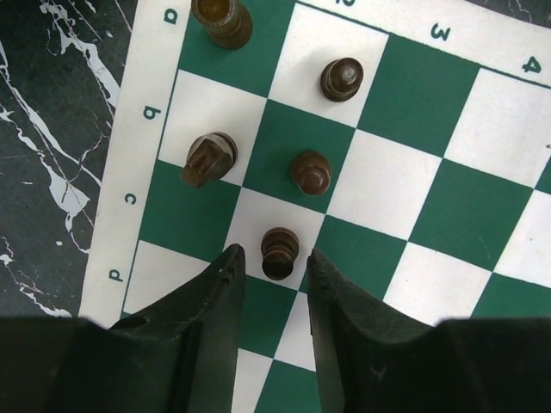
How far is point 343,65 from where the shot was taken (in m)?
0.118

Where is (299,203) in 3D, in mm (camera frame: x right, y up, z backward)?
(10, 1, -156)

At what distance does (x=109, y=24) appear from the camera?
14.4 cm

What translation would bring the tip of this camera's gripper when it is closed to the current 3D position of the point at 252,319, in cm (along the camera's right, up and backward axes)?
(-1.0, -3.3, -2.0)

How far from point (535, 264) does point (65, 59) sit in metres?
0.212

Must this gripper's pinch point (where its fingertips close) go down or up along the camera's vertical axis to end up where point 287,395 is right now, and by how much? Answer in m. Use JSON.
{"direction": "down", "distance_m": 0.072}

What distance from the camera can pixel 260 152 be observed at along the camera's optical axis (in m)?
0.152

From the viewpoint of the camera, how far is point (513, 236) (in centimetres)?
15.3

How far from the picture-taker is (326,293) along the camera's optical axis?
94 millimetres

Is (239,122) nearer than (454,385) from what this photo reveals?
No

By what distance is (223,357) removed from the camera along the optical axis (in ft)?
0.314

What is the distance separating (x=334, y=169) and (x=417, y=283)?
62 millimetres

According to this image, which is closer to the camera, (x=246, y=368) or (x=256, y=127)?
(x=256, y=127)

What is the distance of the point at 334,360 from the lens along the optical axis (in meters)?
0.076

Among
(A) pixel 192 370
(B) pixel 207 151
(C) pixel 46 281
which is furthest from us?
(C) pixel 46 281

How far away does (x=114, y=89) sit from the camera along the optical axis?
0.493 ft

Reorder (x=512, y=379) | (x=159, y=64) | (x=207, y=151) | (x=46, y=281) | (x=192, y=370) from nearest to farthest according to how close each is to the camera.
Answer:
1. (x=512, y=379)
2. (x=192, y=370)
3. (x=207, y=151)
4. (x=159, y=64)
5. (x=46, y=281)

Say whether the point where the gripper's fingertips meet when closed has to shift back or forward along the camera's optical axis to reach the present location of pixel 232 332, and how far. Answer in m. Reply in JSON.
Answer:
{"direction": "back", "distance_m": 0.036}

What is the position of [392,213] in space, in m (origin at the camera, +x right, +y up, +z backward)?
(0.048, -0.003, -0.154)

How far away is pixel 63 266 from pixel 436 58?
0.181 m

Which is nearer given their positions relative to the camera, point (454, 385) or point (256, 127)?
point (454, 385)

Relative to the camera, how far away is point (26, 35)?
147 millimetres

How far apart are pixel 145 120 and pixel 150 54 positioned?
2.5 centimetres

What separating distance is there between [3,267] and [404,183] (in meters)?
0.184

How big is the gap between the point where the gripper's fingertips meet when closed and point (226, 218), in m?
0.026

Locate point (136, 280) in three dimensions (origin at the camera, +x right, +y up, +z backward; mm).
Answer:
(-63, -34, -168)

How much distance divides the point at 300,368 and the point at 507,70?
0.501 feet
